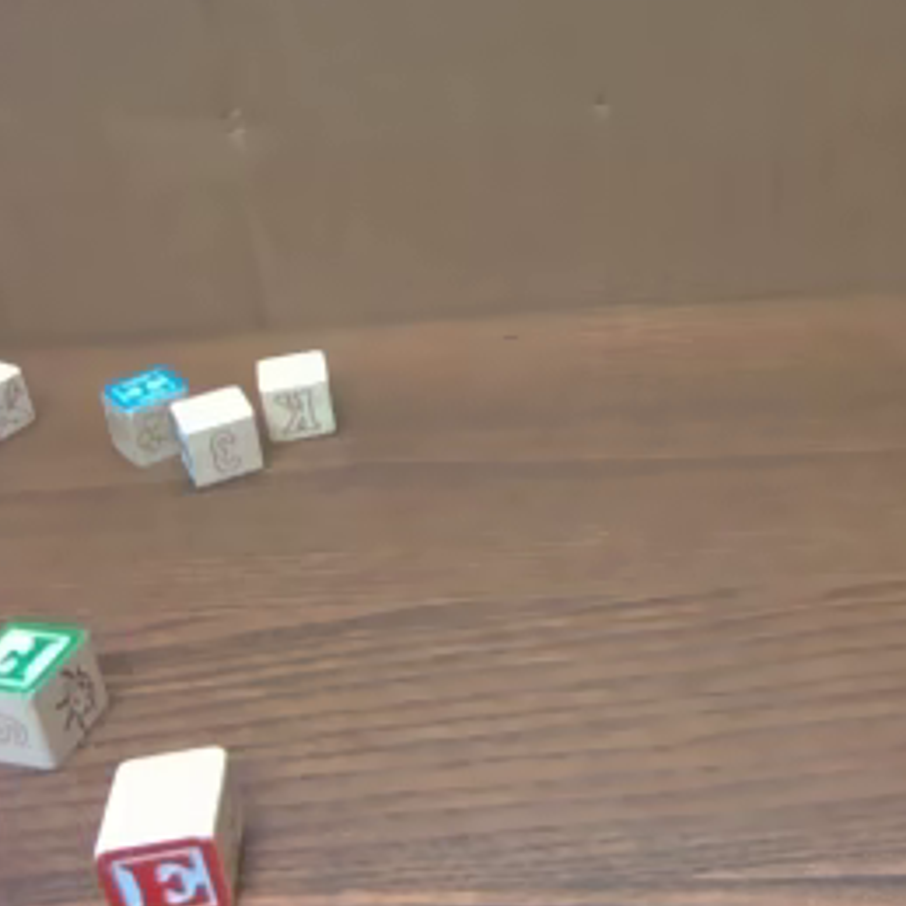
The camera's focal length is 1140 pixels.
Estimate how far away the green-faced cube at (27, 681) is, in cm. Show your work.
True size ≈ 4.7 cm
Opposite edges: (4, 624), (61, 760)
Size in pixels = √((61 − 4)² + (760 − 624)²) = 147 px
Distance from the camera = focal length × true size ÷ size in pixels = 1140 × 4.7 ÷ 147 = 36.4 cm
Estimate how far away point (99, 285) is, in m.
0.63
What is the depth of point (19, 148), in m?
0.60
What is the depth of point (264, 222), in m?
0.61
